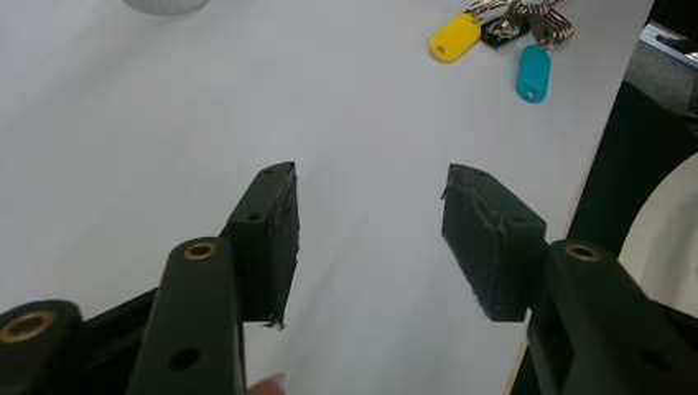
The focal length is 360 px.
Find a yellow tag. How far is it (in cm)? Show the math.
Pixel: (455, 38)
Edges: (444, 25), (465, 51)
Span in pixels = sqrt((465 - 444)^2 + (51 - 25)^2) = 33 px
Actual span ≈ 2.2 cm
Depth = focal length * actual span / span in pixels = 360 * 2.2 / 33 = 24.0 cm
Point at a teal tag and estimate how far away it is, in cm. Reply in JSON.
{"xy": [534, 65], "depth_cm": 24.2}
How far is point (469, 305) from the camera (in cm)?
17.8
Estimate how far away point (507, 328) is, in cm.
17.7
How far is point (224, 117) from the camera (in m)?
0.197
